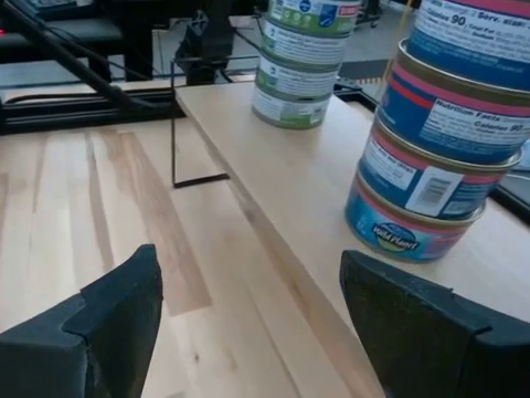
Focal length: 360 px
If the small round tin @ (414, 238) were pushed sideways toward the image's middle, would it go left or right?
left
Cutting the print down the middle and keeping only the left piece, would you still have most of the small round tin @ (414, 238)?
no
